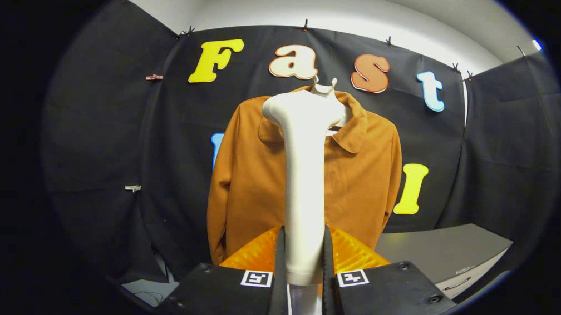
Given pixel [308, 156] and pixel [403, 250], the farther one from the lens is pixel [403, 250].
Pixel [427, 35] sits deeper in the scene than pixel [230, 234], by 11.6 inches.
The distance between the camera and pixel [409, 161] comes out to 29.2 inches.
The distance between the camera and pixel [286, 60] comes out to 31.5 inches.
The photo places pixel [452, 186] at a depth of 27.4 inches.
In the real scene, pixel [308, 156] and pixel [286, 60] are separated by 34.5 inches, point to point.
